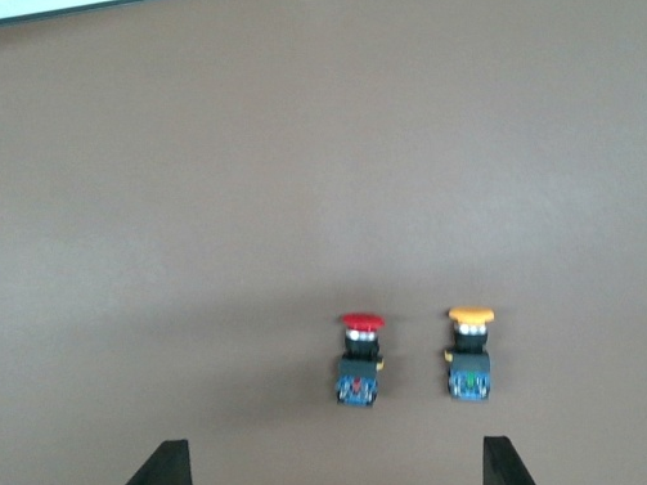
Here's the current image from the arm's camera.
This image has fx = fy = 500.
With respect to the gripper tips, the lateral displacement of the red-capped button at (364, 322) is 0.9 cm to the right.
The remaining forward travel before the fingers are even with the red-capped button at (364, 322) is 27.4 cm.
